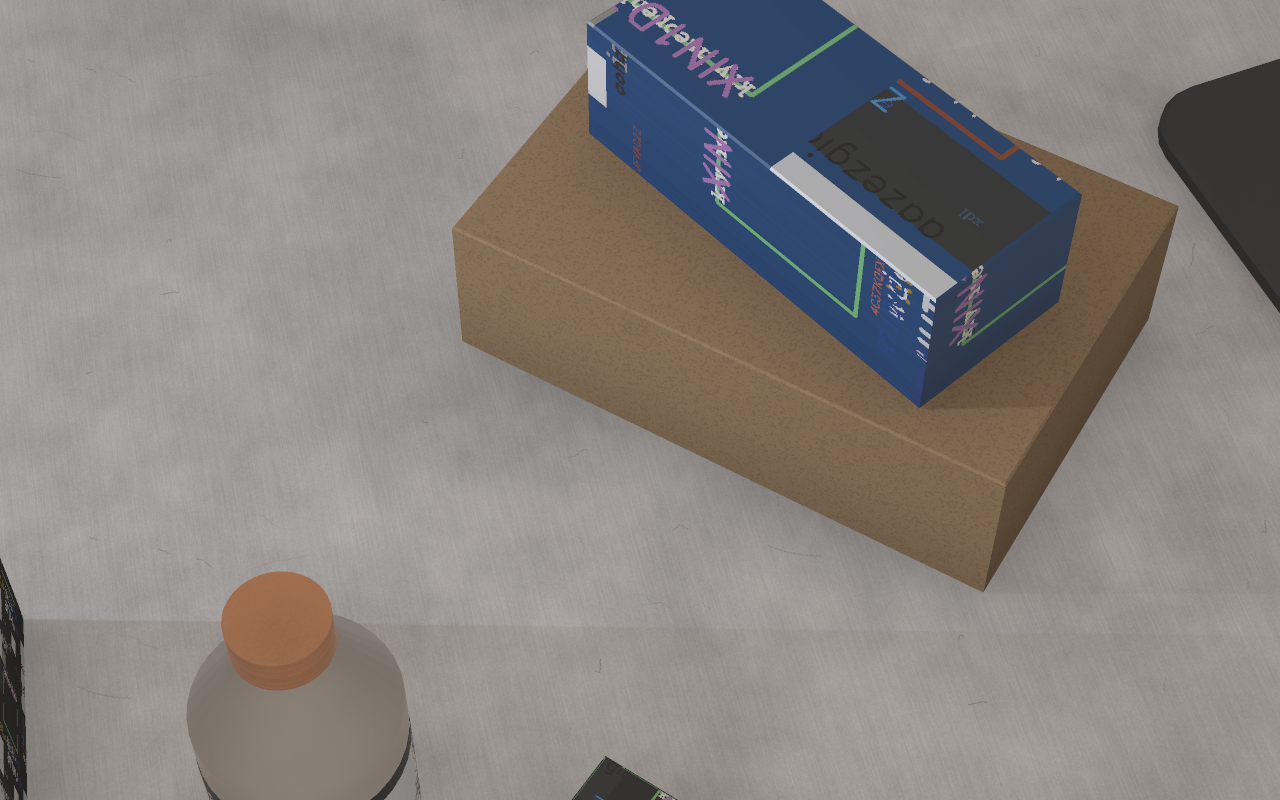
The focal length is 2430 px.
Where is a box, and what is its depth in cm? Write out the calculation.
Location: (835, 176)
Edge pixels: (741, 259), (905, 62)
Span in the image = sqrt((905 - 741)**2 + (259 - 62)**2) = 256 px
True span ~ 8.7 cm
Depth = focal length * true span / span in the image = 2430 * 8.7 / 256 = 82.6 cm
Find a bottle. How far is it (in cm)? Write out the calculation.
Location: (299, 702)
Edge pixels: (191, 685), (403, 685)
Span in the image = 403 - 191 = 212 px
True span ~ 6.0 cm
Depth = focal length * true span / span in the image = 2430 * 6.0 / 212 = 68.8 cm
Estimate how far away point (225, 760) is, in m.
0.68
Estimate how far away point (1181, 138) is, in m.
0.95
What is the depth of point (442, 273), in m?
0.93
